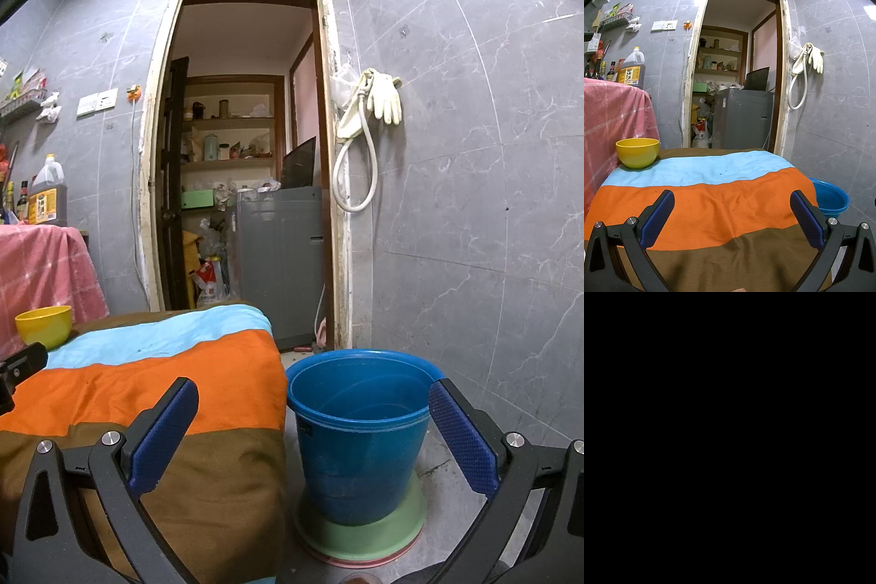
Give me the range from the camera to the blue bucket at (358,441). Roughly 30.8 centimeters from the viewpoint.
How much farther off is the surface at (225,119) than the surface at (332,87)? Depth difference is 103.6 centimeters.
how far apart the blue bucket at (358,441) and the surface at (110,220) ~95.8 centimeters
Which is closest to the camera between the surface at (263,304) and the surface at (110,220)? The surface at (110,220), it seems.
